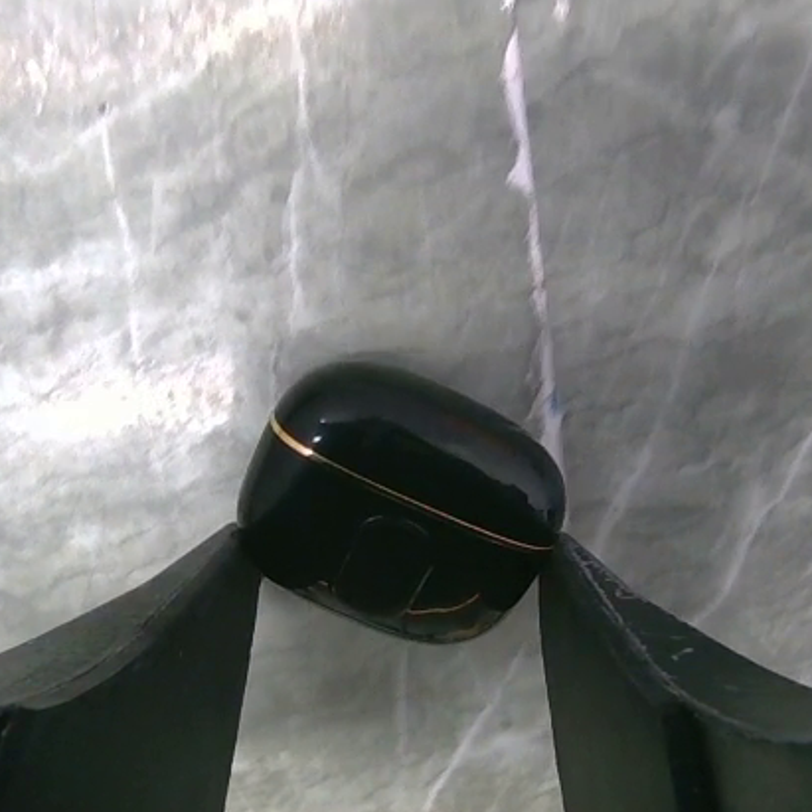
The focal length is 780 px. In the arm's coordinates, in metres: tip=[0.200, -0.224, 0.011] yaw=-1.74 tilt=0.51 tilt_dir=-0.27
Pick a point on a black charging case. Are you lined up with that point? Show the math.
Black charging case: at (404, 506)
Going straight down, the gripper lands at: (403, 545)
Error right in the picture ≈ 0.000 m
Error up in the picture ≈ 0.016 m
Picture right, in the arm's axes = (cos(yaw), sin(yaw)) = (cos(-1.74), sin(-1.74)) = (-0.168, -0.986)
Picture up, in the arm's axes = (-sin(yaw), cos(yaw)) = (0.986, -0.168)
Move = error right * picture right + error up * picture up = 0.000 * (-0.168, -0.986) + 0.016 * (0.986, -0.168) = (0.016, -0.003) m
New position = tip + move = (0.200, -0.224) + (0.016, -0.003) = (0.216, -0.227) m
Length of the move = sqrt(0.016^2 + (-0.003)^2) = 0.016 m
Lined up (within 0.02 m)? 0.016 < 0.02, so yes
